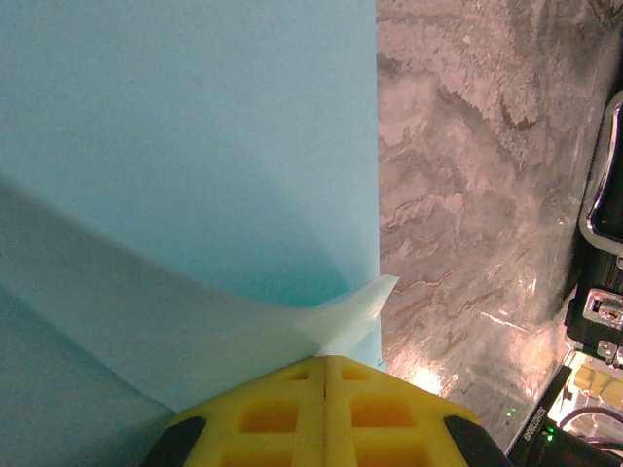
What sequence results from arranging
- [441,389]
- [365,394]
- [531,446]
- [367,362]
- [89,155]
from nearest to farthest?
[89,155] < [365,394] < [367,362] < [441,389] < [531,446]

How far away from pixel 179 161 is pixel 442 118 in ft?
0.246

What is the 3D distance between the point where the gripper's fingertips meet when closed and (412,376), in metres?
0.055

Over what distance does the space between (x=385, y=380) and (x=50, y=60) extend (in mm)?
73

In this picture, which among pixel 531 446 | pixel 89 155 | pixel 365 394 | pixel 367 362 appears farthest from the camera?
pixel 531 446

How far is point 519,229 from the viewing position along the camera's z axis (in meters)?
0.175

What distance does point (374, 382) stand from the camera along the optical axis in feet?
0.247

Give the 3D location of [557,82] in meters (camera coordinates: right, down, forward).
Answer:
(0.102, -0.064, 0.160)

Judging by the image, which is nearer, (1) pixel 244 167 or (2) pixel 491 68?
(1) pixel 244 167

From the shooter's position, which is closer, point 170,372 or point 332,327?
point 170,372

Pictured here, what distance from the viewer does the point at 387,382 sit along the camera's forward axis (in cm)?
7.5

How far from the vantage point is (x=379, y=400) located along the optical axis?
7.1cm

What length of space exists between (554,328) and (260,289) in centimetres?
31.9

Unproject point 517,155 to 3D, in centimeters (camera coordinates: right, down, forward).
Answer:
(7.9, -3.1, 14.9)

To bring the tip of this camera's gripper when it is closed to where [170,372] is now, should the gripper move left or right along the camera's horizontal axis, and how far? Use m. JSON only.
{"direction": "left", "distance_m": 0.025}

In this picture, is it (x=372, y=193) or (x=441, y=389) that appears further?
(x=441, y=389)

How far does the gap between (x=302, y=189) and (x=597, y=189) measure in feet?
0.842

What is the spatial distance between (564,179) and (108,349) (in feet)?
0.761

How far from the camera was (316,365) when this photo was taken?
8.3 cm

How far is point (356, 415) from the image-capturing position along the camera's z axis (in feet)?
0.235

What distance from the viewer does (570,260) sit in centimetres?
28.1

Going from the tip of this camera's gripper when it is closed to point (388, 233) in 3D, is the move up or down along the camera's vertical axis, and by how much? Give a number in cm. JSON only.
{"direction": "up", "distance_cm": 3.5}

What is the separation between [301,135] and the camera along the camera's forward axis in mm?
70

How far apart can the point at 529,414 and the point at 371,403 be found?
0.347m

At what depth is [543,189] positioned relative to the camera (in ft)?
0.609

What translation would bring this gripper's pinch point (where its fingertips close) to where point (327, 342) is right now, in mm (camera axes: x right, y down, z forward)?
(1, -9, -3)

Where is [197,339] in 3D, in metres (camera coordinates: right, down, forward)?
(-0.020, 0.018, 0.064)
